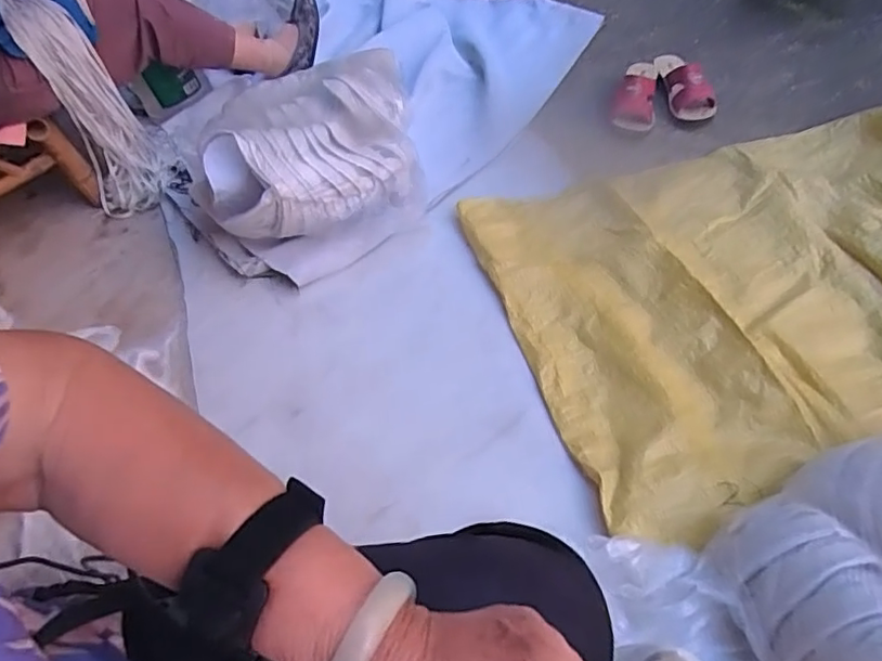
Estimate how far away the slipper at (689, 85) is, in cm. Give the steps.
Edges: (675, 55), (698, 123)
Real size parallel to the image plane ≈ 14.9 cm
Size in pixels = √((698 - 675)² + (123 - 55)²) = 72 px
Focal length ≈ 620 px
Depth = focal length × real size / size in pixels = 620 × 14.9 / 72 = 128.3 cm
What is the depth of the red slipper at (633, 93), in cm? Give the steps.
Edges: (638, 62), (633, 132)
Real size parallel to the image plane ≈ 14.5 cm
Size in pixels = √((638 - 633)² + (132 - 62)²) = 70 px
Depth = focal length × real size / size in pixels = 620 × 14.5 / 70 = 128.4 cm
